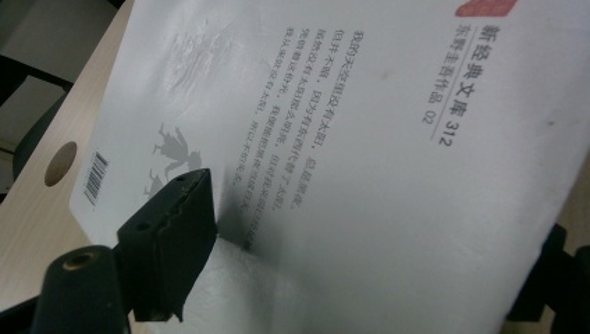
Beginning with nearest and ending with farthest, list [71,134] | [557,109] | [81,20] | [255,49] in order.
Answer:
[557,109] → [255,49] → [71,134] → [81,20]

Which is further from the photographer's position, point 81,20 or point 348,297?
point 81,20

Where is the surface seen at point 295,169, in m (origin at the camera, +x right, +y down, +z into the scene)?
(0.000, 0.000, 0.074)

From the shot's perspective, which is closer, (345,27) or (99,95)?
(345,27)

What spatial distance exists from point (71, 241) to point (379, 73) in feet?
0.903

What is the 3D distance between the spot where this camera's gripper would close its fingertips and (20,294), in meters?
0.284

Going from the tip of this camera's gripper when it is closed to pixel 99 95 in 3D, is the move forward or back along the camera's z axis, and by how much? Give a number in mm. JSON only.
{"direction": "forward", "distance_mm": 216}

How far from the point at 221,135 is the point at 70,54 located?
200.6 cm

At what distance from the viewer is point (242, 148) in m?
0.085

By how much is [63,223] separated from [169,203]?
255 millimetres

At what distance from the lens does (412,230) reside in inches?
2.24

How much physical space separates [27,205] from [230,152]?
338 mm

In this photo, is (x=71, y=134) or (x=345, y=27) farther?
(x=71, y=134)

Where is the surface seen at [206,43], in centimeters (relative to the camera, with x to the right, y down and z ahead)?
(-3.1, -4.4, 10.6)

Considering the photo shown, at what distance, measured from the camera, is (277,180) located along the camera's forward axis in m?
0.077

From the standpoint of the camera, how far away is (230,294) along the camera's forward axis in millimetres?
82

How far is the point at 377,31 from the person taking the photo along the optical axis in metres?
0.067

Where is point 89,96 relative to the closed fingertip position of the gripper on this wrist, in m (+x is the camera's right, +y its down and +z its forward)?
(-0.244, -0.088, 0.228)

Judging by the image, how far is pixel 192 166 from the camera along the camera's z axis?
98 mm

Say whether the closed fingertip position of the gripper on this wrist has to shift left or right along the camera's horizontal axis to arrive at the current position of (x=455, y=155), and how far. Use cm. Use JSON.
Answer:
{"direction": "right", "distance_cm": 1.9}

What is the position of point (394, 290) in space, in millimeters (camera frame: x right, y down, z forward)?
(19, 24, 58)

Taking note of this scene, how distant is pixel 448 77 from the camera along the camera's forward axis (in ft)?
0.187

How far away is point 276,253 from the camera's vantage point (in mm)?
74

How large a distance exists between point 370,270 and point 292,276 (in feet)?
0.064

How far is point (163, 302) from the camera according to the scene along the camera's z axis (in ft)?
0.203

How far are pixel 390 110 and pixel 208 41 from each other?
74mm

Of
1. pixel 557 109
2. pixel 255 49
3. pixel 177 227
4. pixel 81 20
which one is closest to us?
pixel 557 109
